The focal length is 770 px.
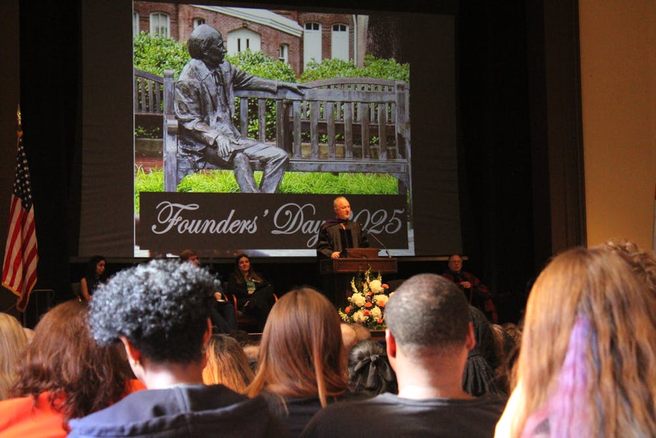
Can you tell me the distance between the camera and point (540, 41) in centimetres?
963

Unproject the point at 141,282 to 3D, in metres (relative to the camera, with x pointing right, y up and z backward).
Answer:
(-0.37, -0.12, -1.52)

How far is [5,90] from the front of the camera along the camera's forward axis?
27.7 feet

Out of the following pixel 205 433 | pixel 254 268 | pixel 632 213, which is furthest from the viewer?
pixel 254 268

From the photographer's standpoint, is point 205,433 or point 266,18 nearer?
point 205,433

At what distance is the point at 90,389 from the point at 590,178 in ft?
25.4

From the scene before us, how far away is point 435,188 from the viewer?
10.2 m

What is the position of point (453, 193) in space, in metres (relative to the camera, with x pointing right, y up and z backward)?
(1.66, 0.34, -10.25)

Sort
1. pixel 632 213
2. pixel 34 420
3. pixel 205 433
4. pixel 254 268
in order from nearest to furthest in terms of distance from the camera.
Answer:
1. pixel 205 433
2. pixel 34 420
3. pixel 632 213
4. pixel 254 268

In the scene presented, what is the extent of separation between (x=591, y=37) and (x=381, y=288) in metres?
4.27

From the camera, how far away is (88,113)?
9.42 m

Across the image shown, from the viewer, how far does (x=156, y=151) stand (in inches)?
374

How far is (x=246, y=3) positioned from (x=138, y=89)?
177 centimetres

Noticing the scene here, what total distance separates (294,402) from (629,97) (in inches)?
301

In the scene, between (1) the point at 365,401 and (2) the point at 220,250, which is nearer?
(1) the point at 365,401

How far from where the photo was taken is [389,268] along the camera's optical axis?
7.23 m

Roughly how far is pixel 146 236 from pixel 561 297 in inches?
333

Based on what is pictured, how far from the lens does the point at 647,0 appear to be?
8648mm

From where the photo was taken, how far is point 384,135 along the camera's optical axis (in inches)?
401

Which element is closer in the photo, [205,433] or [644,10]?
[205,433]

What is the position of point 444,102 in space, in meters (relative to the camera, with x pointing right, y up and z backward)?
(1.56, 1.57, -10.41)

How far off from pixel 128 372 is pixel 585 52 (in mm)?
8009

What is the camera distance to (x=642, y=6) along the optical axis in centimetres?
869
